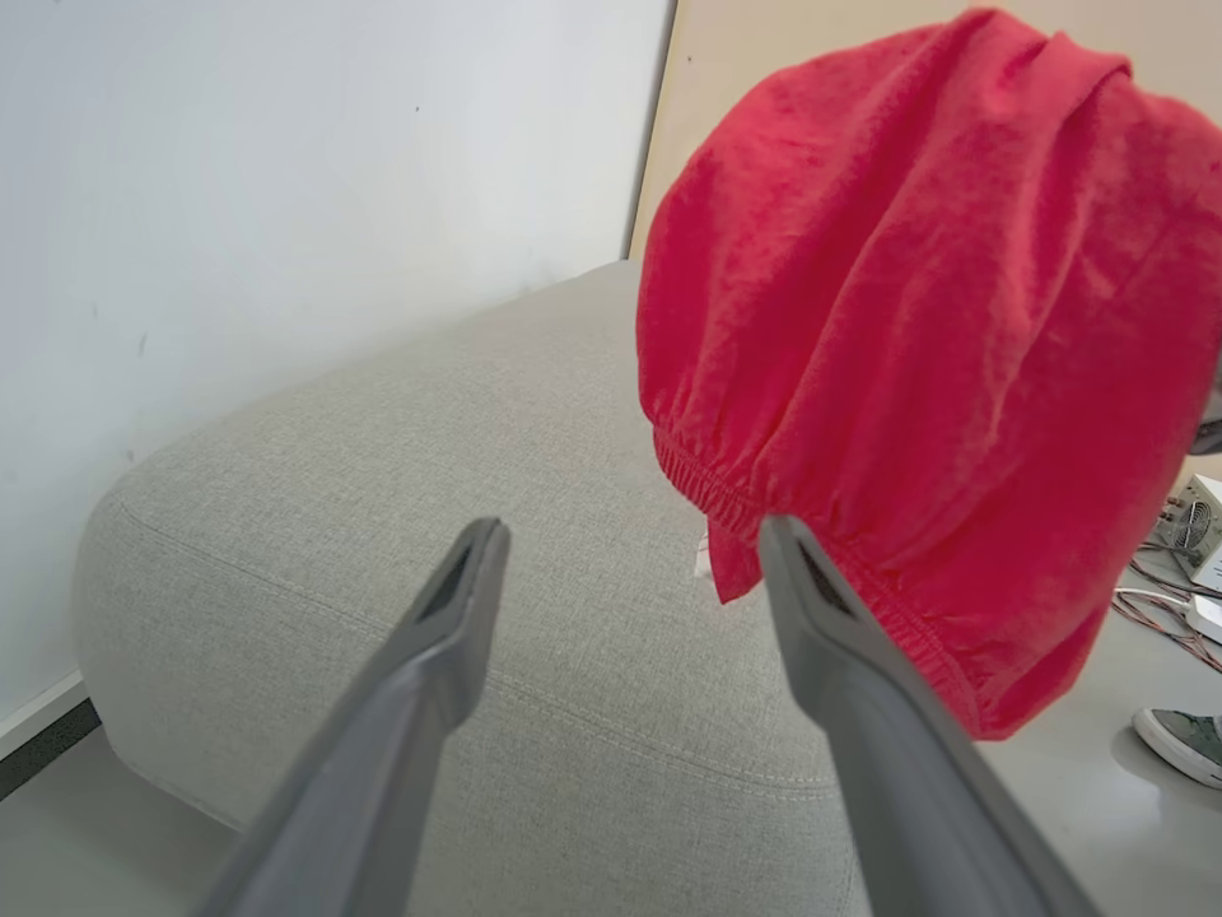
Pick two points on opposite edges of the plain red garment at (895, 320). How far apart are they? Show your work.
Physical span ≈ 14.9 cm
Edge pixels: (661, 204), (1180, 462)
Span in pixels = sqrt((1180 - 661)^2 + (462 - 204)^2) = 580 px
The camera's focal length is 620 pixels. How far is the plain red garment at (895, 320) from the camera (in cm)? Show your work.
Distance = focal length * physical span / span in pixels = 620 * 14.9 / 580 = 15.9 cm
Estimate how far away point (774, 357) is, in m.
0.171
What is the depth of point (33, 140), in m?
0.390
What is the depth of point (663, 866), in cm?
31.1
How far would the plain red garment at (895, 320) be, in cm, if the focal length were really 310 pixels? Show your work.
Distance = focal length * physical span / span in pixels = 310 * 14.9 / 580 = 8.0 cm
